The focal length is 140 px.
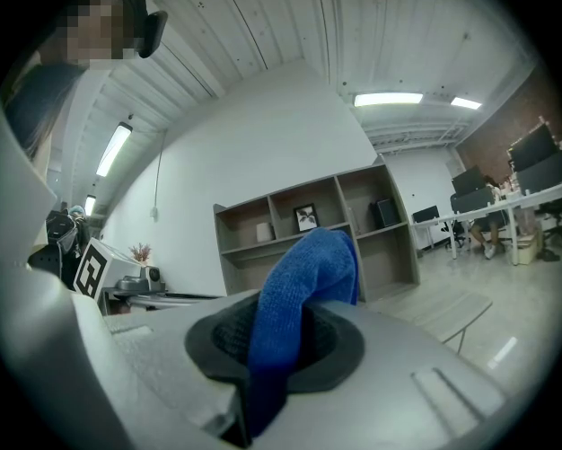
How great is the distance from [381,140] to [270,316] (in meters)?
4.252

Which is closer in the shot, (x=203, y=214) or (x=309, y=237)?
(x=309, y=237)

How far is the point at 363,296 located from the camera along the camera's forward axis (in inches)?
19.08

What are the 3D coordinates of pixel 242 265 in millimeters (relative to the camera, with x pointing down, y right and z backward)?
(233, -219, -741)

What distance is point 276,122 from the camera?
0.856m

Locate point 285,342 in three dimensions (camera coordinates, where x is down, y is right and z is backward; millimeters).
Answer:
(71, 3, -66)

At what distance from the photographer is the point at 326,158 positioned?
2.400 ft

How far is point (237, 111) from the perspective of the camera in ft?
3.242

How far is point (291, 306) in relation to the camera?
6.9 centimetres

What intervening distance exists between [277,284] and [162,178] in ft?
5.915

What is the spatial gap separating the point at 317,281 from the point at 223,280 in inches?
35.33

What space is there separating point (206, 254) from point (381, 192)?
3.783 feet

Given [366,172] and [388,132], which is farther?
[388,132]

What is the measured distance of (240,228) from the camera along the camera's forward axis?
30.50 inches

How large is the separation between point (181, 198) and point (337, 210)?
1.227m

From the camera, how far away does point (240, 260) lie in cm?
74.7

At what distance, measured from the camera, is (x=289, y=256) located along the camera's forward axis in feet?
0.285

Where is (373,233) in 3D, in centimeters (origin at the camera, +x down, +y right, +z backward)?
(3.3, 37.4, -48.3)

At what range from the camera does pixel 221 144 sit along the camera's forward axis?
97.1 cm

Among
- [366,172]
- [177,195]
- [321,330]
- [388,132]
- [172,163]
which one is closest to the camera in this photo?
[321,330]

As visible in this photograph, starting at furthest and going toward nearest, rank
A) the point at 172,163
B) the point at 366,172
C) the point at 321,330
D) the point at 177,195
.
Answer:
the point at 172,163, the point at 177,195, the point at 366,172, the point at 321,330

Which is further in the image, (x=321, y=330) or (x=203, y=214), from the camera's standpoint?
(x=203, y=214)

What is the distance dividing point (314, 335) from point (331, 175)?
59.3cm
